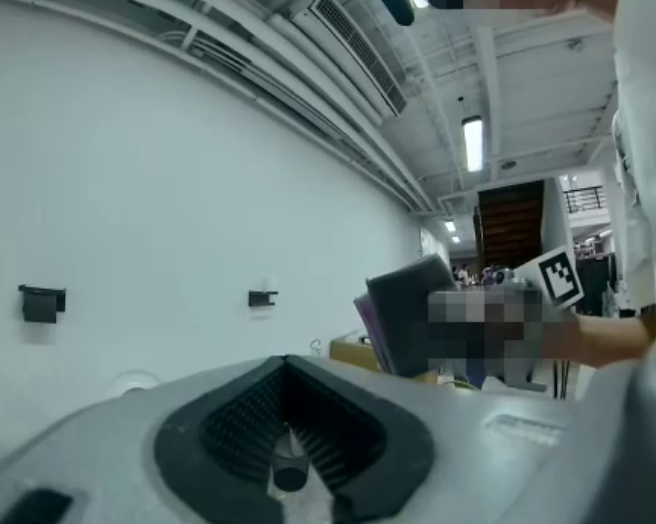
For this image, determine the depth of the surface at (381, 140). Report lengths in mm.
2157
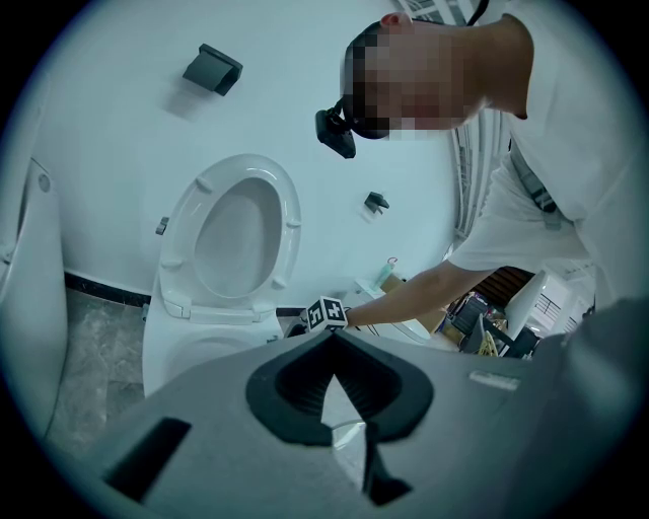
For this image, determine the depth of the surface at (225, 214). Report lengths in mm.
348
